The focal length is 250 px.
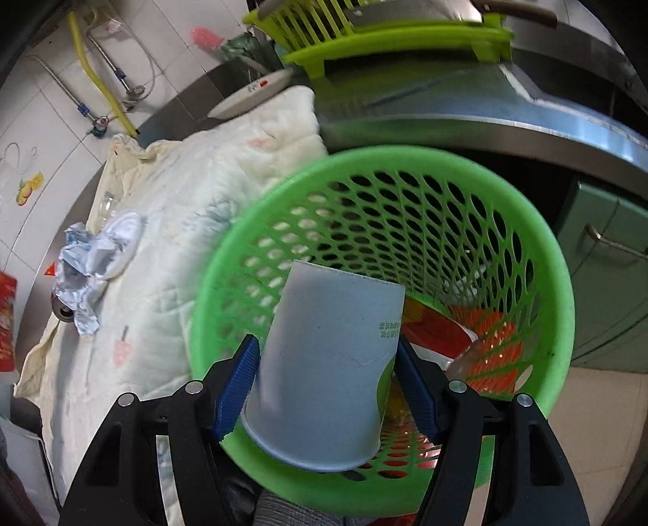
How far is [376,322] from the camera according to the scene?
0.10 metres

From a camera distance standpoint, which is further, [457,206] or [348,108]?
[348,108]

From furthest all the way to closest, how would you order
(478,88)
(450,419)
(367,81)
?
(367,81) > (478,88) > (450,419)

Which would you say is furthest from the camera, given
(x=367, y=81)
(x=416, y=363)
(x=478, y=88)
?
(x=367, y=81)

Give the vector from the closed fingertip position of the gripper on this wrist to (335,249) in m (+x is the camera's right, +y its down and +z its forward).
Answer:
(0.013, -0.066, 0.159)

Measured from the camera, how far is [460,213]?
19.2cm

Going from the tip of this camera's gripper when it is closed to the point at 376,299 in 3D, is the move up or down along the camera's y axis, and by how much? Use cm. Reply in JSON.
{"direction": "up", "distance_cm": 2.7}

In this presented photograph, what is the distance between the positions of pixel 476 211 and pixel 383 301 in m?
0.14

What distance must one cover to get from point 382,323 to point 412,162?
15.6cm

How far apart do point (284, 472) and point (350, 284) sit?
0.11 metres

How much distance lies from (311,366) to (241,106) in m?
0.42

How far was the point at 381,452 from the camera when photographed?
0.15 m

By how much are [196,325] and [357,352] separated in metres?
0.14

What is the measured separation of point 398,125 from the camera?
181 millimetres

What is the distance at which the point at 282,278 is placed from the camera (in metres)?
0.27

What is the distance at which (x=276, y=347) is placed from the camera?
10.0cm

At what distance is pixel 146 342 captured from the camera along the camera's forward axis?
0.16 metres

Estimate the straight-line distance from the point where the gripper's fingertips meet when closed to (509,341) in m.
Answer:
0.14

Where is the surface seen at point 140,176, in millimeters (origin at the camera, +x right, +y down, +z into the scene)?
(-449, -245, 458)

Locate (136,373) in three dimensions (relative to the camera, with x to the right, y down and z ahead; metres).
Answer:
(-0.150, 0.079, 0.148)

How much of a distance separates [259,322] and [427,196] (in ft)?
0.66

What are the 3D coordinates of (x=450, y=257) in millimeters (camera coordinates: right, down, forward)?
(136, -20, 241)

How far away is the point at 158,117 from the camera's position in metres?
0.49

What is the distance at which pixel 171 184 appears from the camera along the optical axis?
27.1 centimetres

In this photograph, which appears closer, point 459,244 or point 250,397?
point 250,397

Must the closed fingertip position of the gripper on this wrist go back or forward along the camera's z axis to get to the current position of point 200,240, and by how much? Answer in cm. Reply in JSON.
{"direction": "forward", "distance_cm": 6.4}

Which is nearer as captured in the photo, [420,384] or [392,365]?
[420,384]
